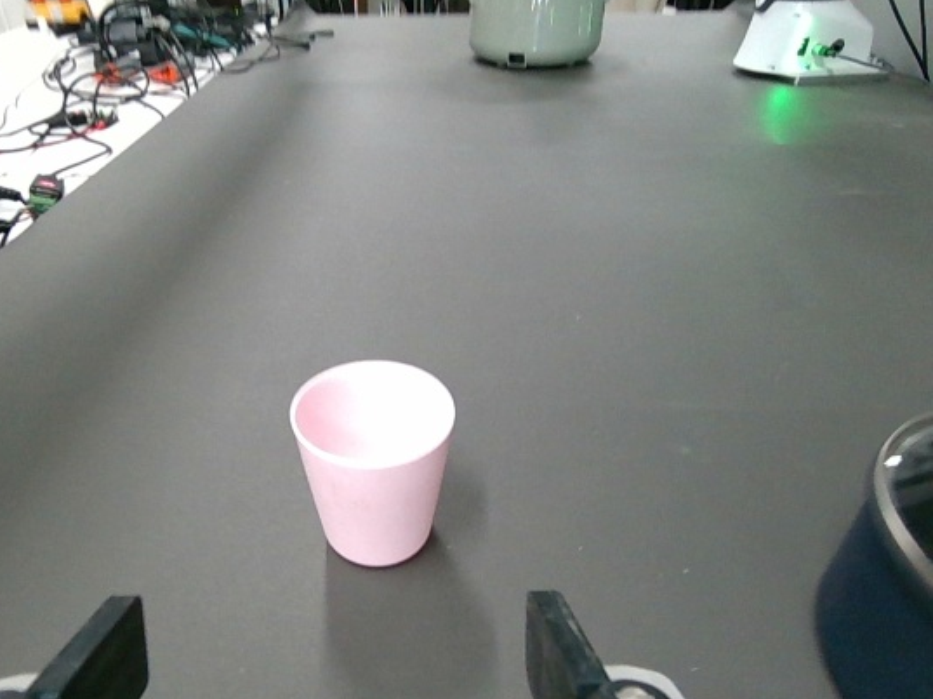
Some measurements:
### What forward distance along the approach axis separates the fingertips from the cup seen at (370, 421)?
~18.4 cm

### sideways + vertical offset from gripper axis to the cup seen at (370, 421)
0.4 cm right / 2.8 cm up

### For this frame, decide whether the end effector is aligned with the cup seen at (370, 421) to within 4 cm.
yes

